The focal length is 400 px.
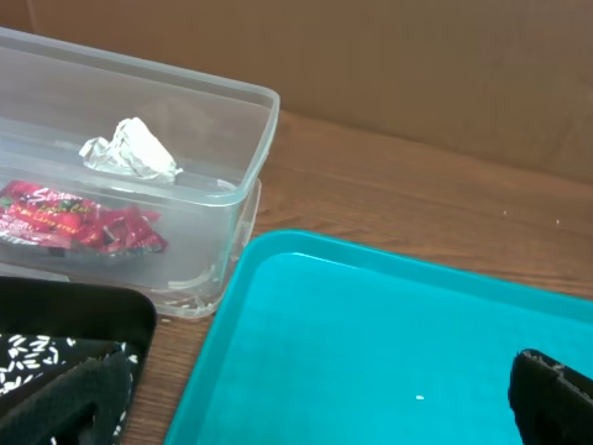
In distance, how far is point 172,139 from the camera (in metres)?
0.401

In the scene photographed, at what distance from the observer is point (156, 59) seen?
1.951ft

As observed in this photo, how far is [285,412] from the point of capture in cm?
24.0

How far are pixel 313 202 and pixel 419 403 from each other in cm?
23.0

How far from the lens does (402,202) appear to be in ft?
1.512

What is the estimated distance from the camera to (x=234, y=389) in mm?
246

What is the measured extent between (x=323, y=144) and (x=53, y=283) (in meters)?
0.375

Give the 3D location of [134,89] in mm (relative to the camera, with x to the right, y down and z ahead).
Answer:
(-148, -122, 376)

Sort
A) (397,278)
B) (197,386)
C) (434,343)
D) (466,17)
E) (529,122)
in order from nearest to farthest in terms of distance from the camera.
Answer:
(197,386) < (434,343) < (397,278) < (466,17) < (529,122)

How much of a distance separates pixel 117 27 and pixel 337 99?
325 mm

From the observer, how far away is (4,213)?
25.3 centimetres

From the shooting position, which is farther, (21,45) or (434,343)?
(21,45)

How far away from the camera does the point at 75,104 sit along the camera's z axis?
0.391 metres

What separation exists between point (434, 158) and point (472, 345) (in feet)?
1.083

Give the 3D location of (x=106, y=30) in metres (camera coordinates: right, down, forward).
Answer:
(-0.266, -0.271, 0.580)

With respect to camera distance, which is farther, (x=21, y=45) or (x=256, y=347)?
(x=21, y=45)

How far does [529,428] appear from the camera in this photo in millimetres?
85
